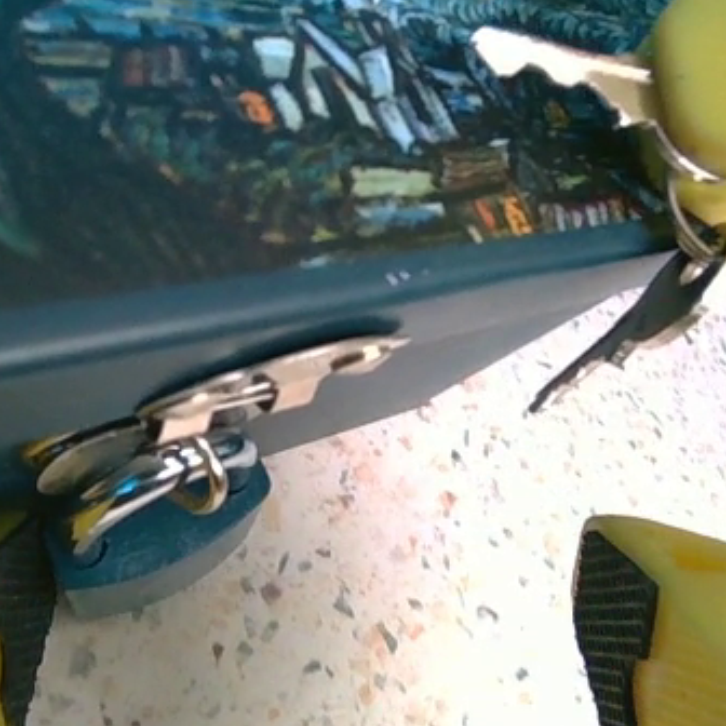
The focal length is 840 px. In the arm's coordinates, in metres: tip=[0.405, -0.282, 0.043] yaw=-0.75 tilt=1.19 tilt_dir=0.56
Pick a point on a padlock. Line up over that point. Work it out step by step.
Padlock: pixel (141, 528)
Going straight down, the gripper lands at: (188, 613)
Error right in the picture ≈ -0.018 m
Error up in the picture ≈ 0.001 m
Picture right, in the arm's axes = (cos(yaw), sin(yaw)) = (cos(-0.75), sin(-0.75)) = (0.732, -0.682)
Picture up, in the arm's axes = (-sin(yaw), cos(yaw)) = (0.682, 0.732)
Move = error right × picture right + error up × picture up = -0.018 × (0.732, -0.682) + 0.001 × (0.682, 0.732) = (-0.012, 0.013) m
Goal = tip + move = (0.405, -0.282) + (-0.012, 0.013) = (0.393, -0.269) m
Length of the move = √((-0.012)² + 0.013²) = 0.018 m
Lined up before the move (within 0.02 m)? 0.018 < 0.02, so yes
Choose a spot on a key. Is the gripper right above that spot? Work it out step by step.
Key: pixel (552, 63)
Going straight down, the gripper lands at: (188, 613)
Error right in the picture ≈ -0.007 m, after correcting for the viewing angle (in raw pixels, the point is right of the landing spot)
Error up in the picture ≈ 0.029 m
Picture right, in the arm's axes = (cos(yaw), sin(yaw)) = (cos(-0.75), sin(-0.75)) = (0.732, -0.682)
Picture up, in the arm's axes = (-sin(yaw), cos(yaw)) = (0.682, 0.732)
Move = error right × picture right + error up × picture up = -0.007 × (0.732, -0.682) + 0.029 × (0.682, 0.732) = (0.015, 0.026) m
Goal = tip + move = (0.405, -0.282) + (0.015, 0.026) = (0.420, -0.256) m
Length of the move = √(0.015² + 0.026²) = 0.030 m
Lined up (within 0.02 m)? 0.030 ≥ 0.02, so no
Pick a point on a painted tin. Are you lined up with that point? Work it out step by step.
Painted tin: pixel (37, 57)
Going straight down, the gripper lands at: (188, 613)
Error right in the picture ≈ -0.047 m
Error up in the picture ≈ 0.017 m
Picture right, in the arm's axes = (cos(yaw), sin(yaw)) = (cos(-0.75), sin(-0.75)) = (0.732, -0.682)
Picture up, in the arm's axes = (-sin(yaw), cos(yaw)) = (0.682, 0.732)
Move = error right × picture right + error up × picture up = -0.047 × (0.732, -0.682) + 0.017 × (0.682, 0.732) = (-0.023, 0.044) m
Goal = tip + move = (0.405, -0.282) + (-0.023, 0.044) = (0.382, -0.238) m
Length of the move = √((-0.023)² + 0.044²) = 0.050 m
Lined up (within 0.02 m)? 0.050 ≥ 0.02, so no
